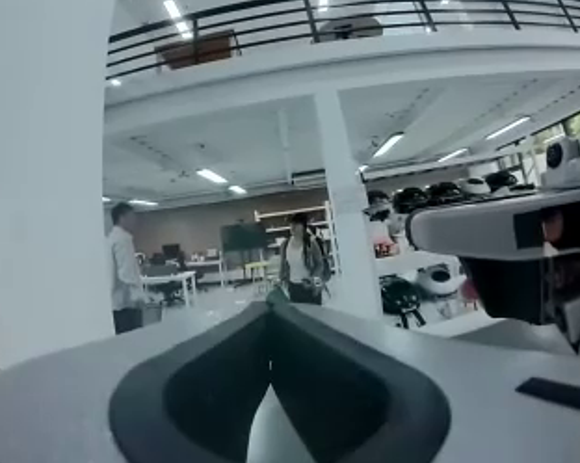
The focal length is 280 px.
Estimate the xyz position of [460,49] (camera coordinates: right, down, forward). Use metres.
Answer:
(1.855, -1.804, 2.319)

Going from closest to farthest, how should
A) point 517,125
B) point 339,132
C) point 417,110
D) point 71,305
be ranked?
point 71,305 < point 339,132 < point 417,110 < point 517,125

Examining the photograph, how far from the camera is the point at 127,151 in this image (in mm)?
3123

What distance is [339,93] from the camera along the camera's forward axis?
7.926ft

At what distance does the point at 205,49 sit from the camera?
244.8cm

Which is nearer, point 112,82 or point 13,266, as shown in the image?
point 13,266

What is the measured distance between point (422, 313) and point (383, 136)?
10.047 feet

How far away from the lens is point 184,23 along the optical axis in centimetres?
254.2

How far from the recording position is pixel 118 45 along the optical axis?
8.405 ft

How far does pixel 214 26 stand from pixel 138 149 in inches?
72.88

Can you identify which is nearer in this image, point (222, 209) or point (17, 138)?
point (17, 138)

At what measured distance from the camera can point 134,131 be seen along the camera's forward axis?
8.331ft

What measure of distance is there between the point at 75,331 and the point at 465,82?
143.98 inches

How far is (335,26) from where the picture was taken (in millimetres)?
2565

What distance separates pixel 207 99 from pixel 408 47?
2061 millimetres

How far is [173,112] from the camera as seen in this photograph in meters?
2.366

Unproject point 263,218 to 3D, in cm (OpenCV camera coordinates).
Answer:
(-59.1, -27.7, 618.3)

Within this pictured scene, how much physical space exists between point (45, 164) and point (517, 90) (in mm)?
5436

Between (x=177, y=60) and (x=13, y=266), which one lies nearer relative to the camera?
(x=13, y=266)

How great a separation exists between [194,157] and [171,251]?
2.355 meters

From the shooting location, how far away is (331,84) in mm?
2356

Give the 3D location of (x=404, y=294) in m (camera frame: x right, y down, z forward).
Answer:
(1.025, 0.592, 2.517)

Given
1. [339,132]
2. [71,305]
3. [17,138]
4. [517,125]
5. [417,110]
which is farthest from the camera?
[517,125]
